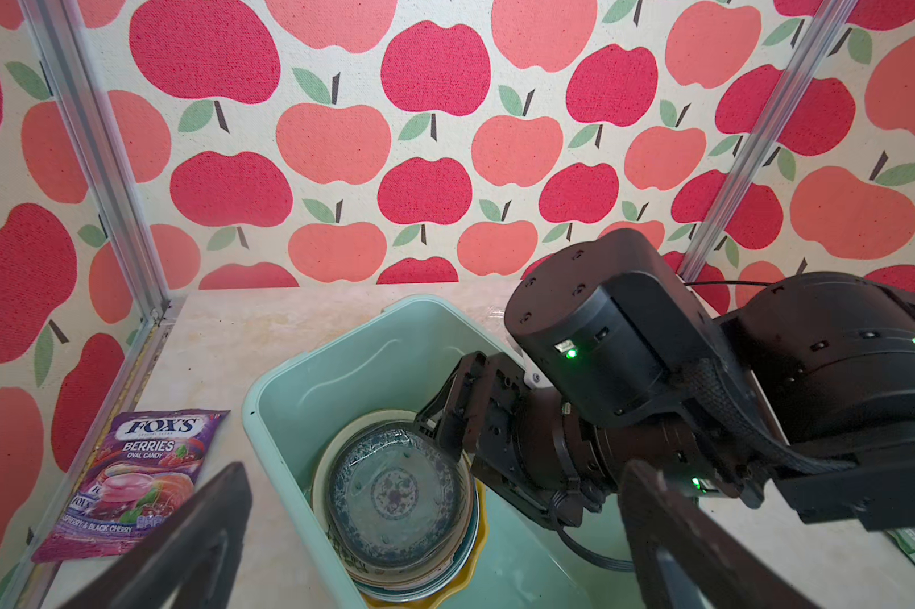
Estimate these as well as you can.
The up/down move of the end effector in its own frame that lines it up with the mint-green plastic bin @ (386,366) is 0.24 m down.
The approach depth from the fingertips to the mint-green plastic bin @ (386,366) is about 0.32 m.
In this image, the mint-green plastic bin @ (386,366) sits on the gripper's left.
